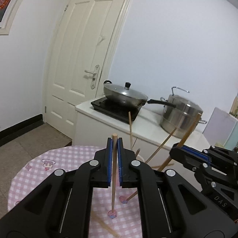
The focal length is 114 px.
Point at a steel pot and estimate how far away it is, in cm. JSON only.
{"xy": [182, 117], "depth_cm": 59.4}
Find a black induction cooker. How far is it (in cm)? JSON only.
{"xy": [114, 108], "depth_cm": 69.8}
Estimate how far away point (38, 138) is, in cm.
124.7
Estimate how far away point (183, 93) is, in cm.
85.5
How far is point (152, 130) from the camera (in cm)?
64.3
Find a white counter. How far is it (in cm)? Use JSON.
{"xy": [114, 124], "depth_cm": 59.9}
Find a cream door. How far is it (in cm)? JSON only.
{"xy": [81, 63], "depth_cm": 110.5}
